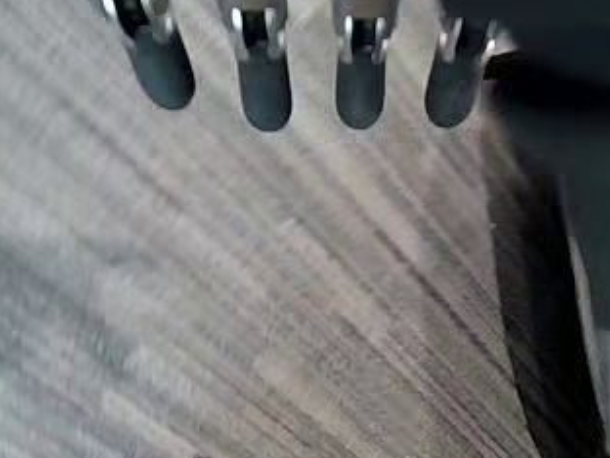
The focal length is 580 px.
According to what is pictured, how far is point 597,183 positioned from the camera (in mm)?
57

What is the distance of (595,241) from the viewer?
63 millimetres

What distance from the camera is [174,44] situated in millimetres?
146

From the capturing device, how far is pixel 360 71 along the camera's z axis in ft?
0.556

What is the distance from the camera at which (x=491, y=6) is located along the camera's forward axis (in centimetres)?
6.2

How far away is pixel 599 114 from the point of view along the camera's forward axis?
5.3 centimetres

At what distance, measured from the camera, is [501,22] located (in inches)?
2.46

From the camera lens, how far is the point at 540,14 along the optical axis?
0.179 feet
